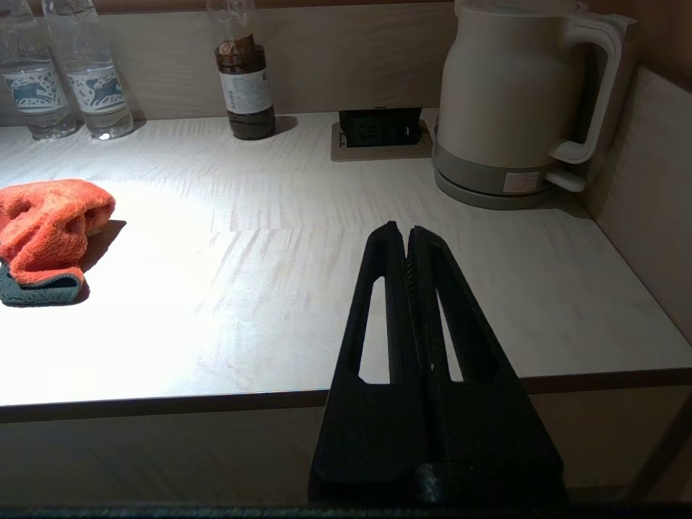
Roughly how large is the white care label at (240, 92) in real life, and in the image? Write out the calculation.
Physical span ≈ 5.9 cm
Opposite edges: (223, 95), (268, 89)
Span in pixels = √((268 - 223)² + (95 - 89)²) = 45 px
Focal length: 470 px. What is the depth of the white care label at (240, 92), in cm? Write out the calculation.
Depth = focal length × physical span / span in pixels = 470 × 5.9 / 45 = 61.6 cm
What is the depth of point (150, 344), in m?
0.358
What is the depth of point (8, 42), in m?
0.597
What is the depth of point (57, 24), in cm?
58.3
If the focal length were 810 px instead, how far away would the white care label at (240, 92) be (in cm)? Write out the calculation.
Depth = focal length × physical span / span in pixels = 810 × 5.9 / 45 = 106.2 cm
